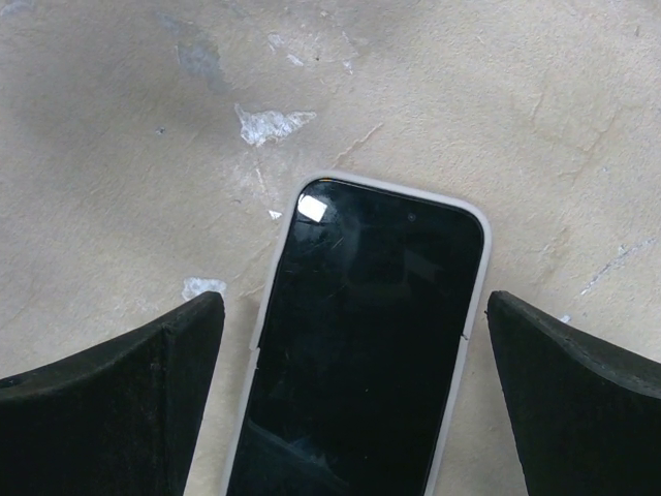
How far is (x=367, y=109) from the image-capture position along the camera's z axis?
174mm

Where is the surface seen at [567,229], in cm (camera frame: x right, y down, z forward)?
(9.2, -0.7, 16.8)

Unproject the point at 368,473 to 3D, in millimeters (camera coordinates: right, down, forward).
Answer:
(14, 83, 163)

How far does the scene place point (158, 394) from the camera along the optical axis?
0.103 m

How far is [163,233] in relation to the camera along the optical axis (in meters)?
0.178

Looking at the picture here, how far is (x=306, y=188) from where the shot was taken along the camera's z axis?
173mm

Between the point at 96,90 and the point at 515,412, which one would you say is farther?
the point at 96,90

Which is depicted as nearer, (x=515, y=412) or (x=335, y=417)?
(x=515, y=412)

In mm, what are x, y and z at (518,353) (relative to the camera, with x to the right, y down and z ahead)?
(51, 29, 118)

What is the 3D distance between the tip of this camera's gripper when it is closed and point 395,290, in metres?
0.021

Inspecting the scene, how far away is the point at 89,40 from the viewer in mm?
182

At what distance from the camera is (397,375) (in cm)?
16.3

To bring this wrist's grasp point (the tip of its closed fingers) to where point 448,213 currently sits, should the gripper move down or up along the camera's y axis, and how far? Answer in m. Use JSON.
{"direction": "up", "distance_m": 0.030}

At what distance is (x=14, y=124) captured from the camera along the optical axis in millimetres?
183

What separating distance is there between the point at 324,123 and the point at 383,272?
62mm

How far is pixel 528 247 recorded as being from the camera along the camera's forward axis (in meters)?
0.169

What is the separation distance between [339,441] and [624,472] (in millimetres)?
109

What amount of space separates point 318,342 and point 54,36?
15.7cm

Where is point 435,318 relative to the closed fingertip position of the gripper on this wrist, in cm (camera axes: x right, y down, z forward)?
(3.0, 0.8, 1.3)

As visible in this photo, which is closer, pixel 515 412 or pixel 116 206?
pixel 515 412

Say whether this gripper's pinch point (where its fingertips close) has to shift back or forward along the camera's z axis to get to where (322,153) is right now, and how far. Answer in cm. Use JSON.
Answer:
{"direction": "forward", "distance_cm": 2.5}

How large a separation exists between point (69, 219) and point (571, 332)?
0.590 feet

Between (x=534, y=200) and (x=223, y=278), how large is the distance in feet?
0.407

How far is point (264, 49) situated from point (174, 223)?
0.250 ft

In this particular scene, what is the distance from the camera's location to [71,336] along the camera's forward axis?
0.592 ft
